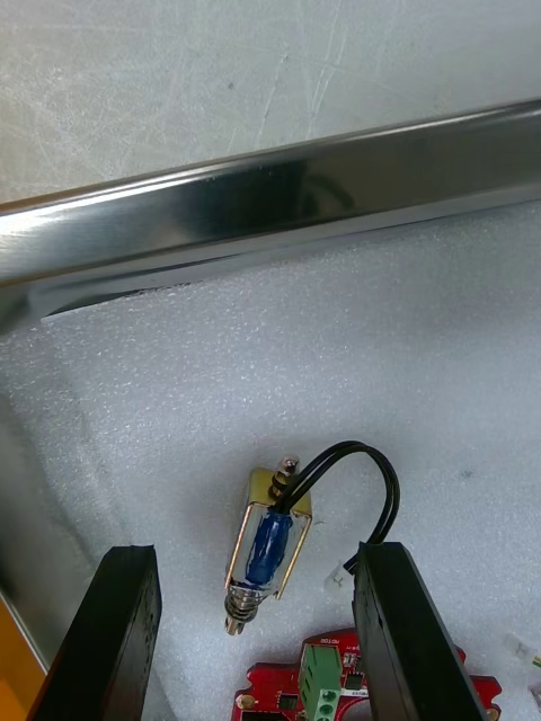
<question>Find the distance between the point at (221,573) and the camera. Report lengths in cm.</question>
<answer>I'd estimate 12.9 cm.</answer>
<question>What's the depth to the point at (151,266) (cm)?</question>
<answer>Looks like 7.5 cm.</answer>
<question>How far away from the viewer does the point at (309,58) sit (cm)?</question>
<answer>It's roughly 8.7 cm from the lens.</answer>
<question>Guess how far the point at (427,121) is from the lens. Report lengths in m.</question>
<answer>About 0.066 m.</answer>
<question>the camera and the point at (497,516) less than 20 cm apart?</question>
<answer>yep</answer>
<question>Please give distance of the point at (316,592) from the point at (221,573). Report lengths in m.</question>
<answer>About 0.030 m, straight-line.</answer>
